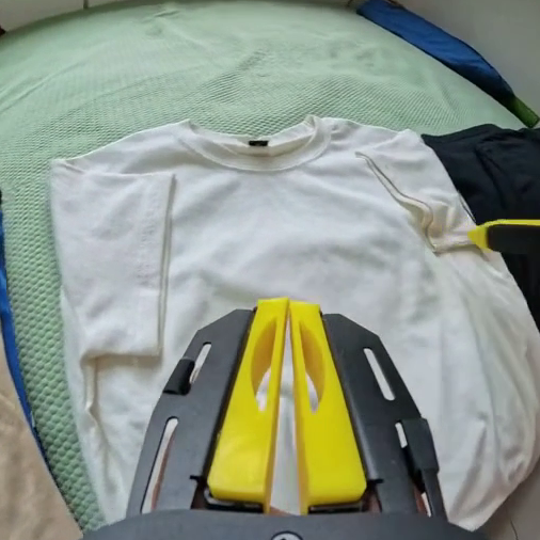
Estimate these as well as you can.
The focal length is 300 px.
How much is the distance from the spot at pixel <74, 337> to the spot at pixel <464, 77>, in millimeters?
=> 1467 mm
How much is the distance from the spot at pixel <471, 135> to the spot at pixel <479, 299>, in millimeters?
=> 316 mm
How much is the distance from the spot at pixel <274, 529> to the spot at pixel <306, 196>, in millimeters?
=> 350 mm
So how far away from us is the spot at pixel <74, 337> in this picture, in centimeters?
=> 22.9 cm
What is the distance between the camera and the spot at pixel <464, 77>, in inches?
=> 37.4 in
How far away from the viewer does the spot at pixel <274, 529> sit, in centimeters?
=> 4.2 cm
